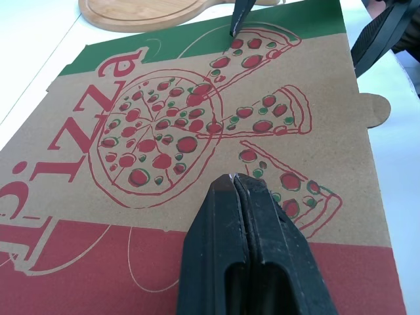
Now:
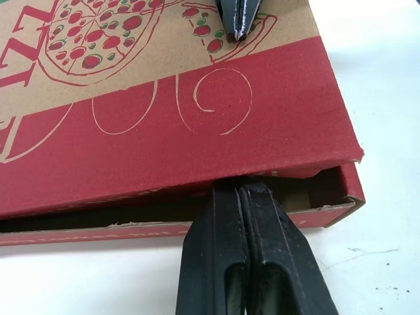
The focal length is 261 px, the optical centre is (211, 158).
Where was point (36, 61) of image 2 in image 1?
[86, 154]
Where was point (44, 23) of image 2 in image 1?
[103, 111]
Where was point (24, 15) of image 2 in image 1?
[87, 95]
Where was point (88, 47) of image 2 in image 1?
[138, 158]
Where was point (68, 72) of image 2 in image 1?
[113, 182]
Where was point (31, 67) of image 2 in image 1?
[80, 161]
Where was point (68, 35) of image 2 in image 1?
[122, 134]
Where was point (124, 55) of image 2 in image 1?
[172, 184]
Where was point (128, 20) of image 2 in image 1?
[183, 140]
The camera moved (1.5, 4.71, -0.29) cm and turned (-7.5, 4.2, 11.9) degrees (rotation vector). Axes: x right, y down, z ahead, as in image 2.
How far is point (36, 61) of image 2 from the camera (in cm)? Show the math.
In image 1: (86, 154)
Lens distortion: small
Corrected for the turn = (86, 154) rotated by (7.5, -4.2, -11.9) degrees = (59, 148)
Shift in y = 148 − 61 = 87 px
Pixels from centre = 148 − 158 = -10 px
Depth = (focal length × move down − pixels from centre × move ahead) / shift = (261 × 4.71 − (-10) × (-0.29)) / 87 = (1229.31 − 2.9) / 87 = 1226.41 / 87 = 14.1 cm
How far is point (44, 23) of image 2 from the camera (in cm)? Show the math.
In image 1: (103, 111)
Lens distortion: small
Corrected for the turn = (103, 111) rotated by (7.5, -4.2, -11.9) degrees = (65, 100)
Shift in y = 100 − 23 = 77 px
Pixels from centre = 100 − 158 = -58 px
Depth = (focal length × move down − pixels from centre × move ahead) / shift = (261 × 4.71 − (-58) × (-0.29)) / 77 = (1229.31 − 16.82) / 77 = 1212.49 / 77 = 15.7 cm
